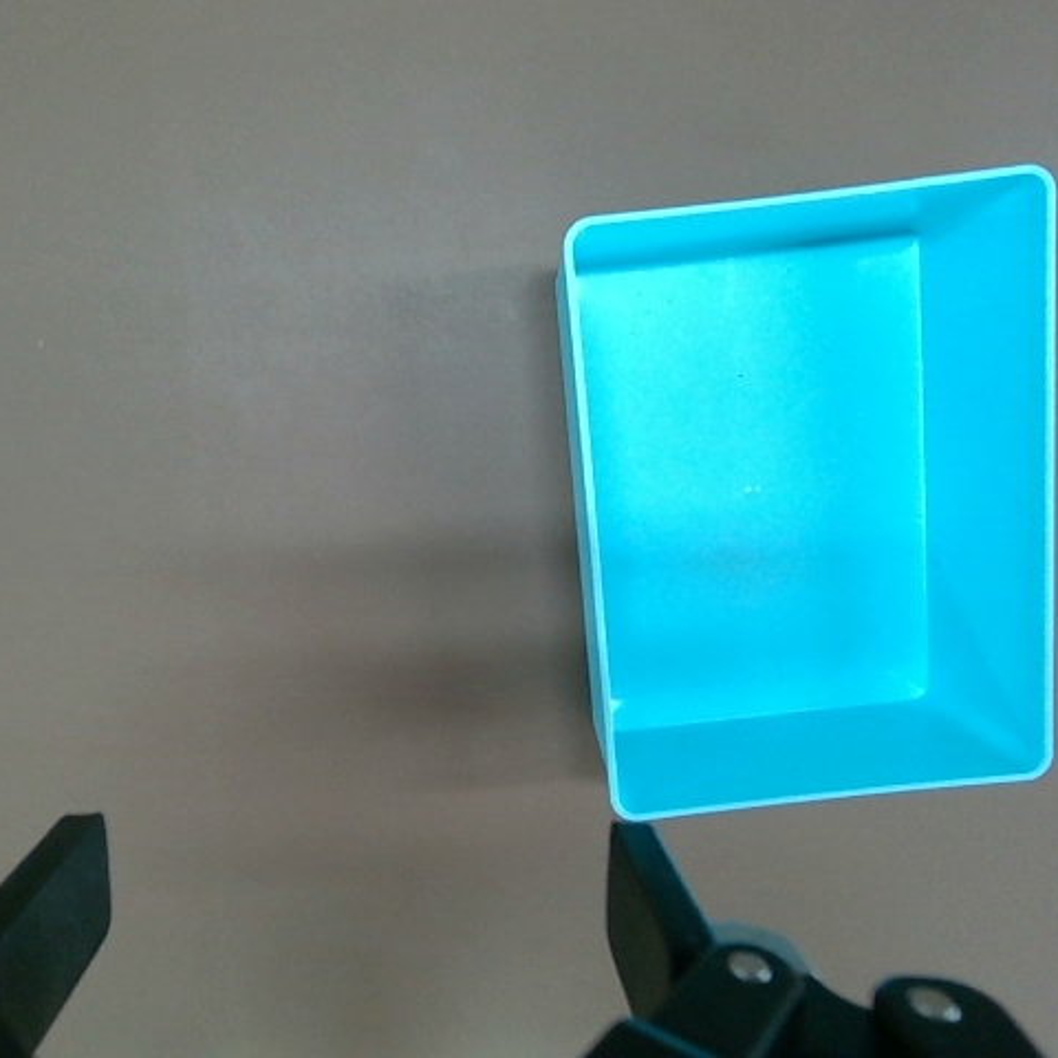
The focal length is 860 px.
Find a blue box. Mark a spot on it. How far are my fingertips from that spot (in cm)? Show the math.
Where the fingertips would meet: at (366, 843), depth ≈ 16.4 cm
Blue box: at (810, 375), depth ≈ 52.5 cm
Forward = object depth - fingertip depth = 52.5 - 16.4 = 36.1 cm
Right of the fingertips ≈ 25.0 cm
Down from the fingertips ≈ -15.7 cm
Distance = √(forward² + right² + down²) = √(36.1² + 25.0² + (-15.7)²) = 46.6 cm
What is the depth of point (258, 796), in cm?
57.0
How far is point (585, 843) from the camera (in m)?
0.572
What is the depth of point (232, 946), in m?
0.586
